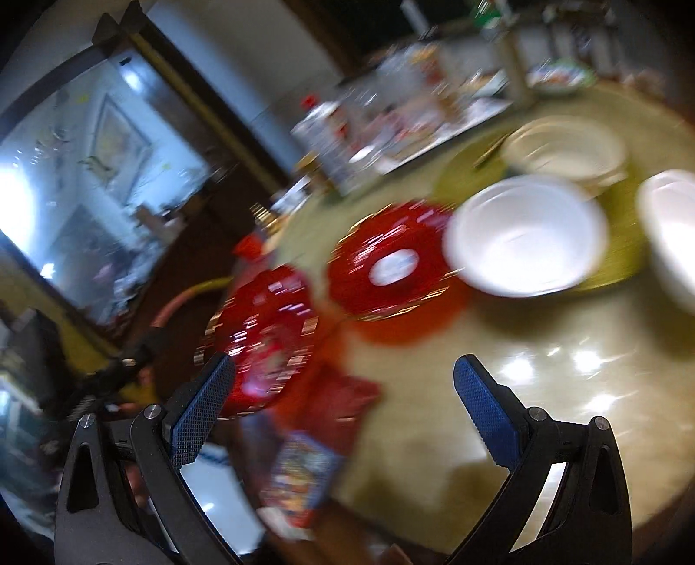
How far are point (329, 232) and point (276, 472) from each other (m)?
0.382

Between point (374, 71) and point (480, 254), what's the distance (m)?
1.534

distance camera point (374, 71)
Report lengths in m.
1.180

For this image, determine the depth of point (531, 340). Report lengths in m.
0.188

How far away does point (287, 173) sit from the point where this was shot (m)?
1.727

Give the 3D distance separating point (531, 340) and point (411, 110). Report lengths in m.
0.469

